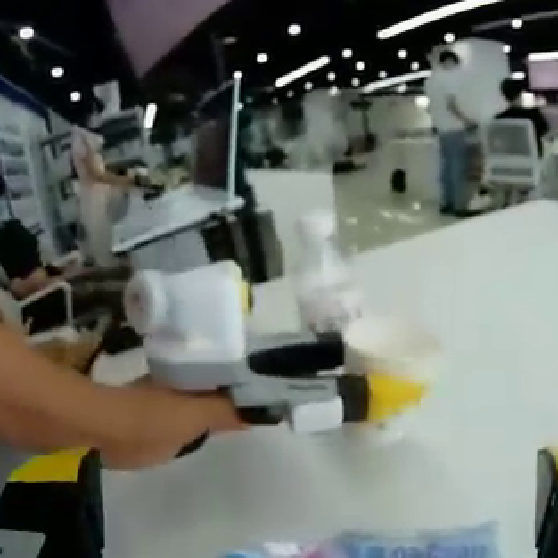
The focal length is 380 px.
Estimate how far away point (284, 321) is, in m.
0.54
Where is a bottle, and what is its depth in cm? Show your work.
Position in the image: (328, 293)
Edge pixels: (295, 282), (349, 264)
Size in the image = √((349 - 295)² + (282 - 264)²) = 57 px
True size ≈ 5.0 cm
Depth = focal length · true size / size in the image = 380 · 5.0 / 57 = 33.3 cm
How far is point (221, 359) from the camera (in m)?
0.21
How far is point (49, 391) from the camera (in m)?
0.18
